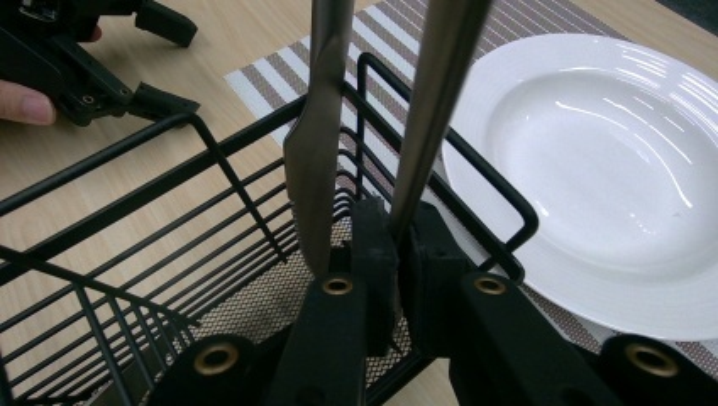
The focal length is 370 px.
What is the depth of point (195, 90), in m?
0.28
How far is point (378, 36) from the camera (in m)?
0.31
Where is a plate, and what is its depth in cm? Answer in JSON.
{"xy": [586, 114], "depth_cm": 26.6}
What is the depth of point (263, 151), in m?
0.26
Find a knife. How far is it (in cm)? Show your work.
Location: (312, 139)
Endpoints: (289, 133), (337, 138)
Size in the image = √((337 - 289)² + (138 - 133)²) = 48 px
Real size ≈ 1.6 cm
Depth = focal length × real size / size in the image = 370 × 1.6 / 48 = 12.3 cm
